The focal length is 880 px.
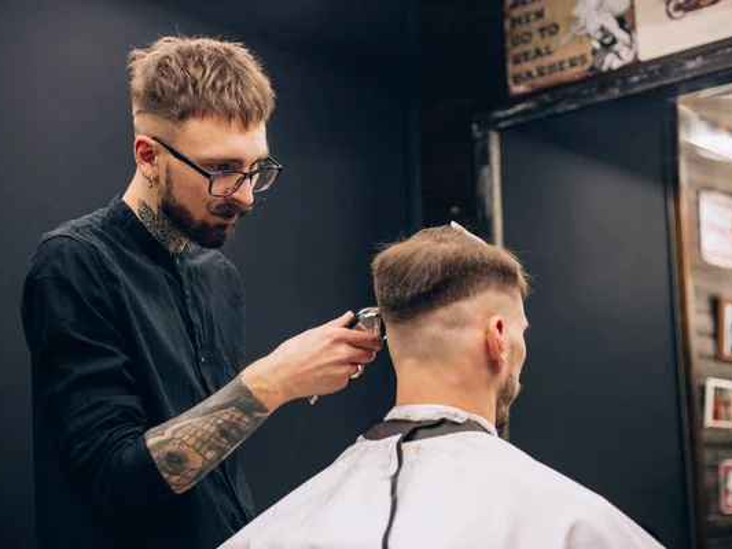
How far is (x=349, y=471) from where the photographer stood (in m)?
1.51

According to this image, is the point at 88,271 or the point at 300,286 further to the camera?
the point at 300,286

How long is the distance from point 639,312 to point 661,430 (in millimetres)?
498

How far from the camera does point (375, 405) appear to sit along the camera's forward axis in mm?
3303

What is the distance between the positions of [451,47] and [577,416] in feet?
5.05

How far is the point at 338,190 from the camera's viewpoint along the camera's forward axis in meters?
3.28

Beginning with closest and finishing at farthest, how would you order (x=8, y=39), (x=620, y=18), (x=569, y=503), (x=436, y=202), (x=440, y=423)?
(x=569, y=503) → (x=440, y=423) → (x=8, y=39) → (x=620, y=18) → (x=436, y=202)

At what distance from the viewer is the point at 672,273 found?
3.74 meters

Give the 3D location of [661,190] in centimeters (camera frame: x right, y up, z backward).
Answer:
(128, 37, -381)

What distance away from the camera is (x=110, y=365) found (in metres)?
1.62

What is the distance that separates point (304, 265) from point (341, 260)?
0.63ft

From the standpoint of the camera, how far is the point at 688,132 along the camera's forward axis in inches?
149

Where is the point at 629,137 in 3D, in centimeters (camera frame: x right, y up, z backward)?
(111, 57, -371)

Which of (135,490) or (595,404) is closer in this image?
(135,490)

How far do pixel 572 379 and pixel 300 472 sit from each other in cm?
115

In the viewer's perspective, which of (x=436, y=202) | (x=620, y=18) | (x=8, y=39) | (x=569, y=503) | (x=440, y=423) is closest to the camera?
(x=569, y=503)

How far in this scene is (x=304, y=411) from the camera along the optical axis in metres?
3.04

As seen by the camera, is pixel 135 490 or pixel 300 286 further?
pixel 300 286

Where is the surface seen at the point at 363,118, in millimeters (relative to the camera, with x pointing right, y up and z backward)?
(-11, 602, -3414)

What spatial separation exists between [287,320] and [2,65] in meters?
1.20

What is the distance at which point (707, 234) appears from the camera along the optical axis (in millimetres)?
3898

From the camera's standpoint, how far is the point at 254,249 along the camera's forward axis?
2964 mm

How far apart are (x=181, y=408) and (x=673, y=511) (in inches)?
102
